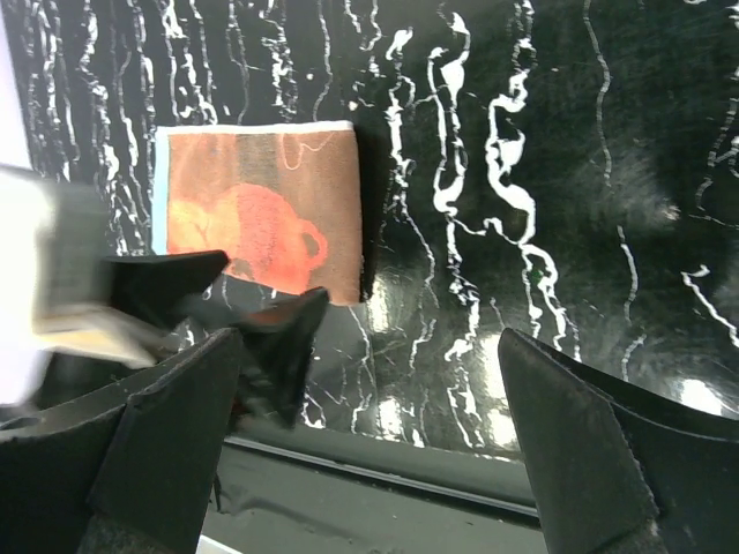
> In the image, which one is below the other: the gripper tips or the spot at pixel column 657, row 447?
The spot at pixel column 657, row 447 appears below the gripper tips in the image.
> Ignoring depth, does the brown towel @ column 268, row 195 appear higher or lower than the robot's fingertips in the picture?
The brown towel @ column 268, row 195 is higher in the picture.
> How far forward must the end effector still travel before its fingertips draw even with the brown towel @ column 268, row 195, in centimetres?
The approach depth from the fingertips to the brown towel is about 20.8 cm.
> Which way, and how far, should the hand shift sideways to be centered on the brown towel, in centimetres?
Measured left/right from the fingertips, the brown towel sits 8.3 cm left.
